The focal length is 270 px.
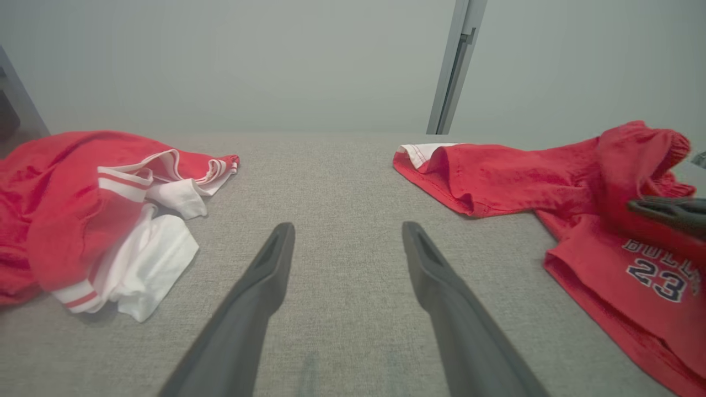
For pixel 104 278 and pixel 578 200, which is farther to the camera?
pixel 578 200

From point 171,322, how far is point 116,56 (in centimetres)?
65.3

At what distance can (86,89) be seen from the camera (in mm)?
583

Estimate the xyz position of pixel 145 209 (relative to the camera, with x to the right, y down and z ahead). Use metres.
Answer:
(-0.155, 0.015, 0.203)

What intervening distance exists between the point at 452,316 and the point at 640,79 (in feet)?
3.461

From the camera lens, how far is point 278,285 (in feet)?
0.269

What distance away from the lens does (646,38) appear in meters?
0.641

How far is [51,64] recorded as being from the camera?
0.542 meters

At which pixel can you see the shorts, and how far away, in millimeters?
[496,176], 278 millimeters

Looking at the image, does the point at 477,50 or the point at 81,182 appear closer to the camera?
the point at 81,182

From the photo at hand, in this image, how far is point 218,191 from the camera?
27.4 cm

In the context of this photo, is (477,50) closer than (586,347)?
No

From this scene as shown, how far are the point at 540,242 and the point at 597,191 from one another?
0.216ft

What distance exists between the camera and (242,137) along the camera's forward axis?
0.400 meters

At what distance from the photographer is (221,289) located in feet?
0.614

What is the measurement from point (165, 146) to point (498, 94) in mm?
750

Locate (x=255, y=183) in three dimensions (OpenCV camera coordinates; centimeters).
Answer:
(-10.0, -0.6, 28.7)

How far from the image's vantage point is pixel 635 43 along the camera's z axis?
2.126 feet
